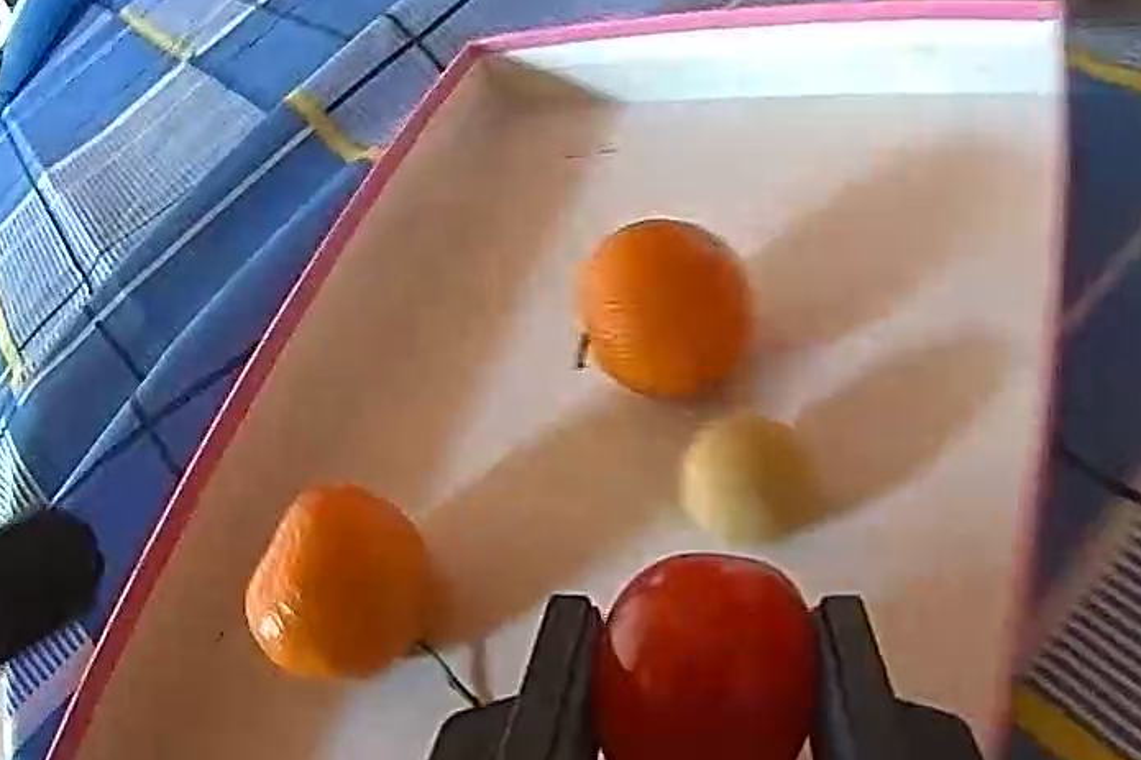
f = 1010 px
Prompt: Which of the tomato at (708, 636) or the orange at (662, 296) survives longer if the picture is cropped upward from its bottom?
(A) the orange (B) the tomato
Response: A

Prompt: Moving straight from the camera at a steady speed, which of the tomato at (708, 636) or the orange at (662, 296) would be reached later?
(A) the orange (B) the tomato
Response: A

Prompt: Towing the tomato at (708, 636) and the orange at (662, 296) away from the lens together, is the tomato at (708, 636) the trailing one?
(A) yes (B) no
Response: A

